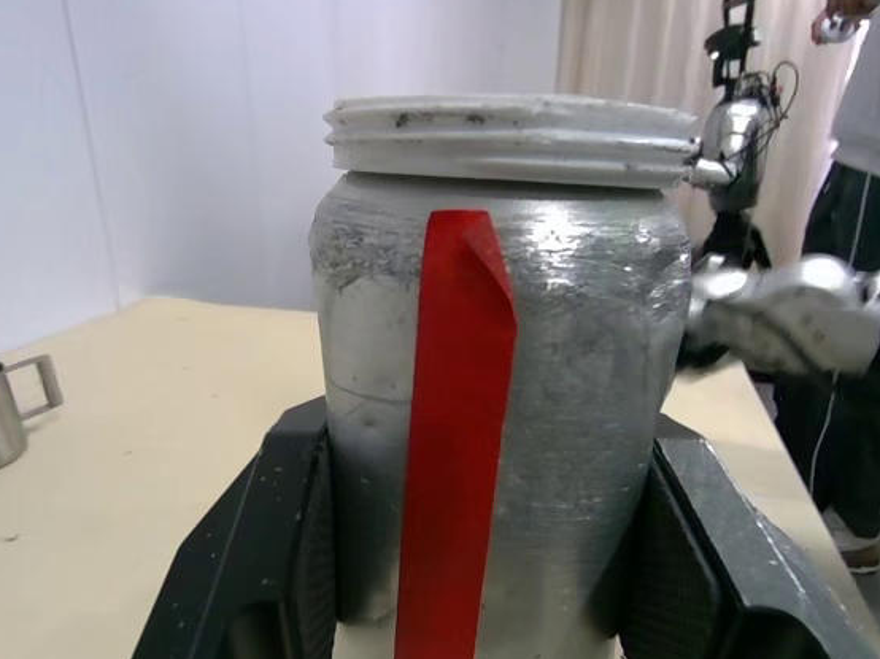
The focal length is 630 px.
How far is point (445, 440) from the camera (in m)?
0.064
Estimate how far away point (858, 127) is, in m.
0.995
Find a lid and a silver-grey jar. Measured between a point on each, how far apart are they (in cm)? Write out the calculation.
Lid: at (521, 137), depth: about 6.0 cm
Silver-grey jar: at (594, 254), depth: about 6.3 cm
Difference in the image plane: about 1.3 cm
Depth difference = 6.3 - 6.0 = 0.3 cm
Total distance = sqrt(difference in the image plane^2 + depth difference^2) = sqrt(1.3^2 + 0.3^2) = 1.3 cm
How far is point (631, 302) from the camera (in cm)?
6.4
